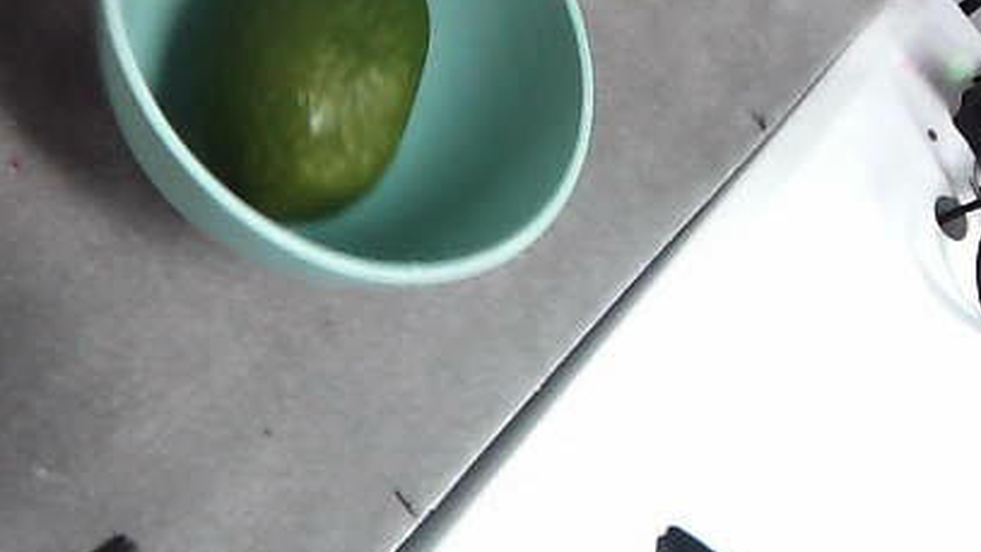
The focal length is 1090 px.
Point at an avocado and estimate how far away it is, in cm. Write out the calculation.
Pixel: (309, 66)
Edges: (183, 3), (409, 116)
Size in pixels = √((409 − 183)² + (116 − 3)²) = 253 px
Real size ≈ 6.4 cm
Depth = focal length × real size / size in pixels = 1090 × 6.4 / 253 = 27.6 cm
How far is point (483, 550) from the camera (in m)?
0.322
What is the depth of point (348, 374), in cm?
31.6
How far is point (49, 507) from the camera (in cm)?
26.9
